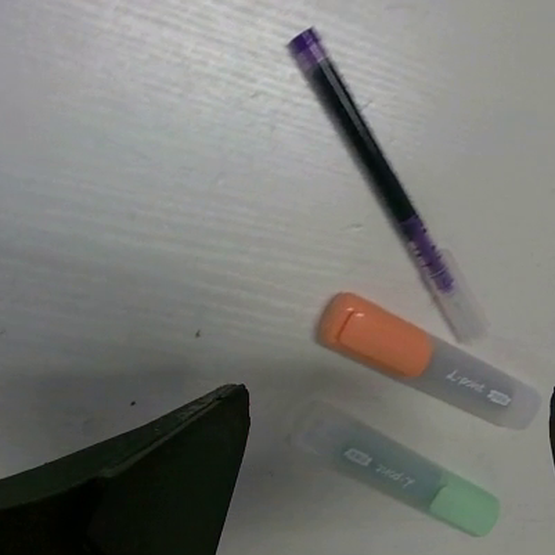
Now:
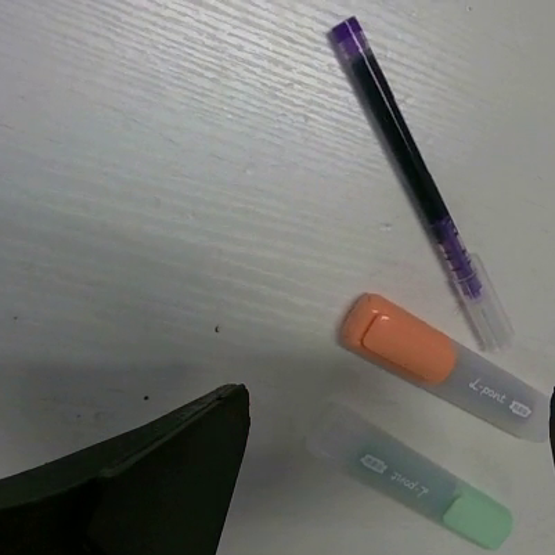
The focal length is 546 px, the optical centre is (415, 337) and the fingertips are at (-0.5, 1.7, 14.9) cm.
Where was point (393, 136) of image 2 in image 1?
[358, 140]
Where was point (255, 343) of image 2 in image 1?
[235, 346]
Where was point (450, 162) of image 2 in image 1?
[417, 162]
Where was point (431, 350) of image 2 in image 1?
[407, 344]
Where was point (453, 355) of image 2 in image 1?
[429, 348]
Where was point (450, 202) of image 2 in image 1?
[418, 201]
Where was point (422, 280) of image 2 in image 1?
[395, 277]
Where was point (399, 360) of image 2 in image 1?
[376, 355]
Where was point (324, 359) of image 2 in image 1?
[303, 357]
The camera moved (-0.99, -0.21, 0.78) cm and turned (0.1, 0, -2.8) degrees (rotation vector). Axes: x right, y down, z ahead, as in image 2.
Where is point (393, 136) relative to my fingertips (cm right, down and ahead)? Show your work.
In image 1: (358, 140)
Lens distortion: small
Corrected for the turn = (358, 140) rotated by (-0.1, 0, 2.8) degrees = (368, 139)
Shift in x = 368 − 393 = -25 px
Pixels from centre = 368 − 415 = -47 px
Depth = (focal length × move right − pixels from centre × move ahead) / shift = (546 × (-0.99) − (-47) × 0.78) / (-25) = (-540.54 − (-36.66)) / (-25) = -503.88 / (-25) = 20.2 cm
Right of the camera = (x − centre x) × depth / focal length = (393 − 415) × 20.2 / 546 = -0.8 cm
Down from the camera = (y − centre y) × depth / focal length = (136 − 337) × 20.2 / 546 = -7.4 cm
From the fingertips = (right, down, depth) − fingertips = (-0.8, -7.4, 20.2) − (-0.5, 1.7, 14.9) = (-0.3, -9.1, 5.3) cm
Between the fingers? no
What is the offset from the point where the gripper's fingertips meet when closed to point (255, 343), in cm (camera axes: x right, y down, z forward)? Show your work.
In image 1: (235, 346)
Lens distortion: small
Corrected for the turn = (235, 346) rotated by (-0.1, 0, 2.8) degrees = (235, 338)
Shift in x = 235 − 255 = -20 px
Pixels from centre = 235 − 415 = -180 px
Depth = (focal length × move right − pixels from centre × move ahead) / shift = (546 × (-0.99) − (-180) × 0.78) / (-20) = (-540.54 − (-140.4)) / (-20) = -400.14 / (-20) = 20.0 cm
Right of the camera = (x − centre x) × depth / focal length = (255 − 415) × 20.0 / 546 = -5.9 cm
Down from the camera = (y − centre y) × depth / focal length = (343 − 337) × 20.0 / 546 = 0.2 cm
From the fingertips = (right, down, depth) − fingertips = (-5.9, 0.2, 20.0) − (-0.5, 1.7, 14.9) = (-5.4, -1.5, 5.1) cm
Between the fingers? no
